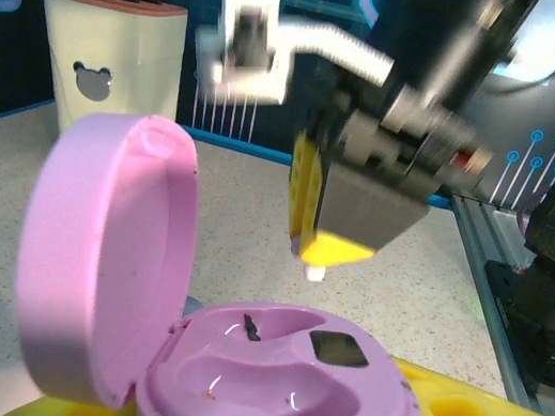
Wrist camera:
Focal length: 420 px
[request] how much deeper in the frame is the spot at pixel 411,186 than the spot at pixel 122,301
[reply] 5.1 inches
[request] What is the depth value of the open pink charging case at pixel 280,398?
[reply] 2.4 inches
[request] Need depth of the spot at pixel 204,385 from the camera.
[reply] 2.4 inches
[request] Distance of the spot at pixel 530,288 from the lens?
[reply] 15.9 inches
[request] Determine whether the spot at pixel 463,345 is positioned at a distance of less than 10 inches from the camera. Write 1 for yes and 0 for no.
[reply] 0
